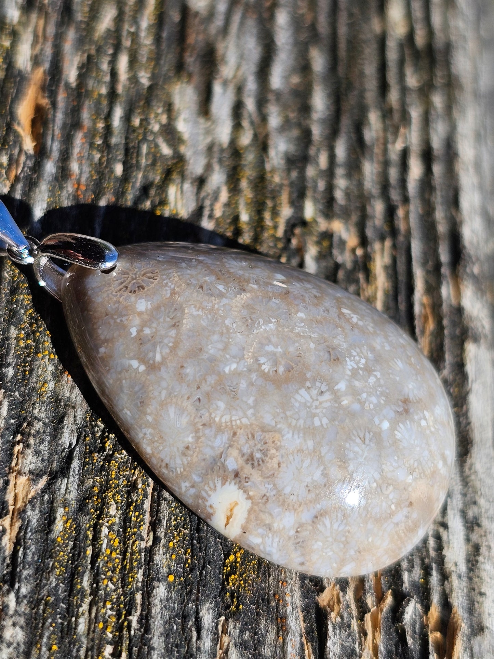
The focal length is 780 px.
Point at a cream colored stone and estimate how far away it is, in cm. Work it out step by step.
Location: (268, 401)
Edge pixels: (73, 267), (431, 517)
Size in the image = √((431 − 73)² + (517 − 267)²) = 437 px
True size ≈ 3.7 cm
Depth = focal length × true size ÷ size in the image = 780 × 3.7 ÷ 437 = 6.6 cm
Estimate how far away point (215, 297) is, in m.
0.068
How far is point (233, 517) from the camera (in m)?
0.065
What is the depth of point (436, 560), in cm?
7.4
